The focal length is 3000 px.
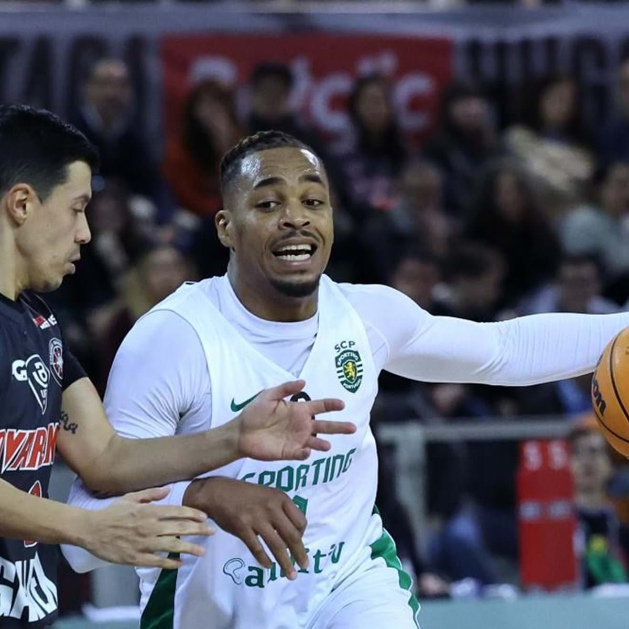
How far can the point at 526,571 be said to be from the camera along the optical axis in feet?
48.1

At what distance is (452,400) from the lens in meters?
16.6

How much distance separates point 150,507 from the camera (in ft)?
24.0

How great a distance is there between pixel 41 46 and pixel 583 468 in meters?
6.02

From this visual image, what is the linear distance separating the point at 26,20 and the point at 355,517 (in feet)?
35.6

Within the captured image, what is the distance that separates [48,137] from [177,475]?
1003mm

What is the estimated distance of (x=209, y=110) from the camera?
1916cm

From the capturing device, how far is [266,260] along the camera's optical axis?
891 centimetres

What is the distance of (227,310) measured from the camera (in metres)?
9.11

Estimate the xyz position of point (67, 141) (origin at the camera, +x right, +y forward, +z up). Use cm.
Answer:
(-67, 809, 47)

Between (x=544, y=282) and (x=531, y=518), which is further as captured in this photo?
(x=544, y=282)

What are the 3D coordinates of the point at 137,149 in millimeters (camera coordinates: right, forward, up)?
(-1135, 19172, 1058)

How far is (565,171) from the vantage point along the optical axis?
818 inches

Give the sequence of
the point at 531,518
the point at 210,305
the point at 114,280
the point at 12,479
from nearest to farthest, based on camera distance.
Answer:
the point at 12,479
the point at 210,305
the point at 531,518
the point at 114,280

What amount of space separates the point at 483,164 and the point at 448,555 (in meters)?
6.13

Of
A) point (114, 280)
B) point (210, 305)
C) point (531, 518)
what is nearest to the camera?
point (210, 305)

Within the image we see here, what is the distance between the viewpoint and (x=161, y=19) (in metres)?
19.7

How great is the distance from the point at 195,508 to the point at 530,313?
1041cm

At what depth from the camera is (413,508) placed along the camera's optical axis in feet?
47.7

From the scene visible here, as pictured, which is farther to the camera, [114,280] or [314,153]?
[114,280]

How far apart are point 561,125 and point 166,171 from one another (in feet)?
10.1

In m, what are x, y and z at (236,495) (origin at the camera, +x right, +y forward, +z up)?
(-0.21, 8.12, -0.49)
